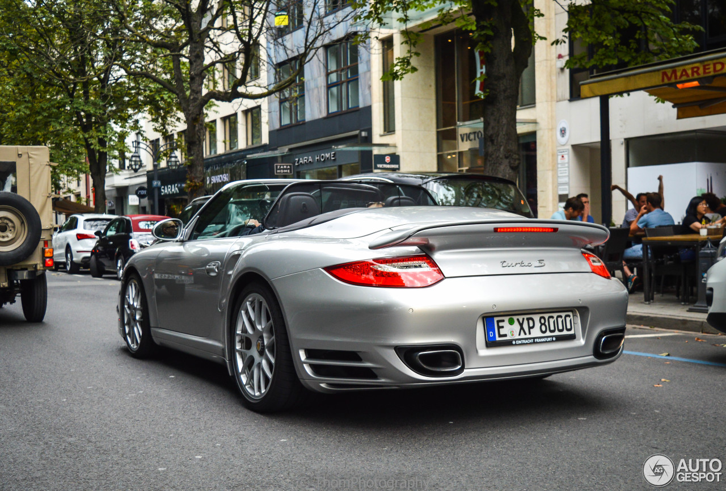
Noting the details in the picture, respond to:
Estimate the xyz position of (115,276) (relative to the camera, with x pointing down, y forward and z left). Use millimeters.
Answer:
(802, 21094, 6368)

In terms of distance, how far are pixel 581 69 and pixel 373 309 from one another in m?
17.4

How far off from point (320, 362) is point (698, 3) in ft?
53.6

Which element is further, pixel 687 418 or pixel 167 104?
pixel 167 104

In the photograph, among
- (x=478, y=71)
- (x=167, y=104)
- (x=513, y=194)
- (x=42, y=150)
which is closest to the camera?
(x=513, y=194)

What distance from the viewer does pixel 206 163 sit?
4188 centimetres

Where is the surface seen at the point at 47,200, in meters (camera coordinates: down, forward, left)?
(-0.61, 11.19, 4.30)

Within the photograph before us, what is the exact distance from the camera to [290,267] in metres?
4.57

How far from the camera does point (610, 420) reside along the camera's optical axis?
15.1 feet

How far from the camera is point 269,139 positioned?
36.4 metres

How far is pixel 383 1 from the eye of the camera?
14.3 metres

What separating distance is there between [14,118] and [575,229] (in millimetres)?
31523

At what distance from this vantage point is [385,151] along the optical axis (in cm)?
2762

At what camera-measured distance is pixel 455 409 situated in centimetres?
489

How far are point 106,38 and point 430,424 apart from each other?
17149 millimetres

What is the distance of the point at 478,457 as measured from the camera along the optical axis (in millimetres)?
3898

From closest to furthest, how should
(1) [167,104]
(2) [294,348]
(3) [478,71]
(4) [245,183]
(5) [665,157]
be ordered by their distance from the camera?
(2) [294,348] → (4) [245,183] → (5) [665,157] → (3) [478,71] → (1) [167,104]

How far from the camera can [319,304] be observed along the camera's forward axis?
4324 mm

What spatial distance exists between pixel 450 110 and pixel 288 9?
8123mm

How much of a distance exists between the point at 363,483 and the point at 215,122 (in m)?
40.6

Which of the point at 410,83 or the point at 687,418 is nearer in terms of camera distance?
the point at 687,418

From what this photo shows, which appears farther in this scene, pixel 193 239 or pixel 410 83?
pixel 410 83

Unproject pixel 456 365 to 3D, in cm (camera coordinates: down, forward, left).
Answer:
(60, 414, -47)
